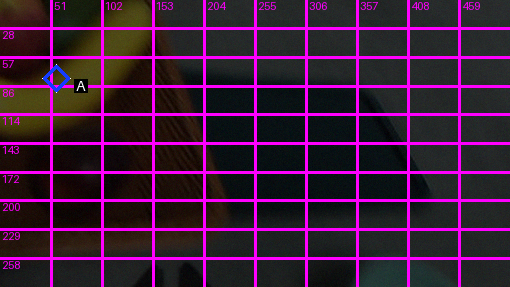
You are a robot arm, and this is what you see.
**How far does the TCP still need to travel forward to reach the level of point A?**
0.302 metres

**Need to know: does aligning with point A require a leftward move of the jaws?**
Yes

